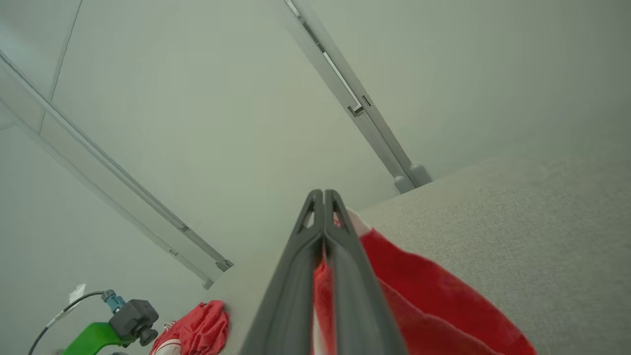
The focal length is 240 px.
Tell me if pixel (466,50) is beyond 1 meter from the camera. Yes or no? No.
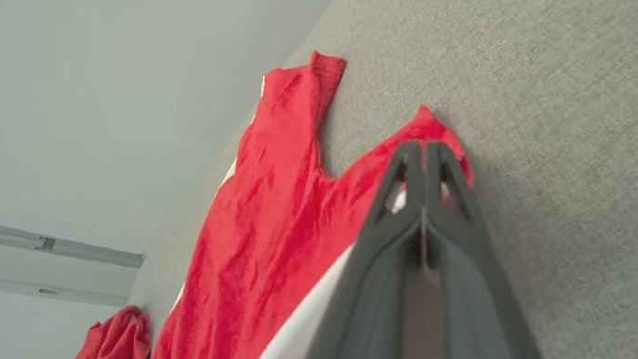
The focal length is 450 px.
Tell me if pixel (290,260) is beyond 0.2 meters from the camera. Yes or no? Yes.
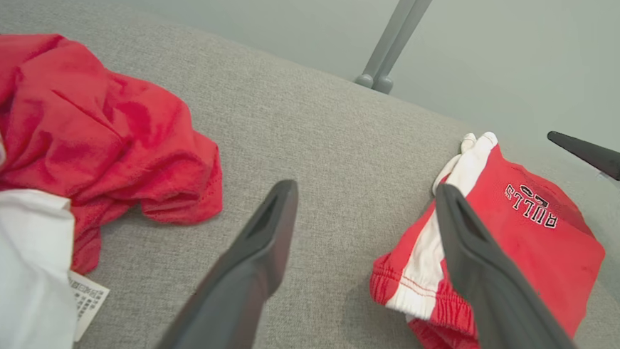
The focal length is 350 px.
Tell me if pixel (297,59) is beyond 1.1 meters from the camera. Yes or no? No.
